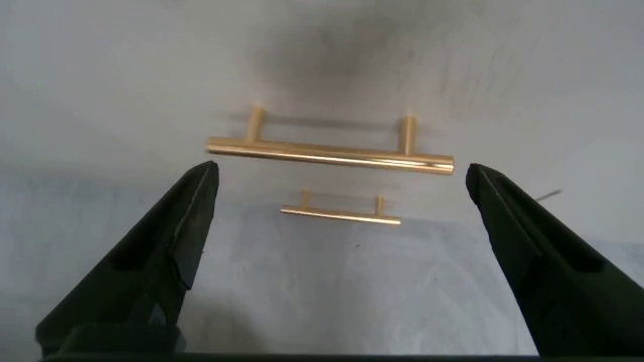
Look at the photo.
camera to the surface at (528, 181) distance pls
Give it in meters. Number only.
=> 0.299
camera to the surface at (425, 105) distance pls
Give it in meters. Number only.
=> 0.199
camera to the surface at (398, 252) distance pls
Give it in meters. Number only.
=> 0.607
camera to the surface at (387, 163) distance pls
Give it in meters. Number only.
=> 0.233
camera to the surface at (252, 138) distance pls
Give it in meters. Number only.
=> 0.239
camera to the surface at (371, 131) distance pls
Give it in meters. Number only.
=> 0.237
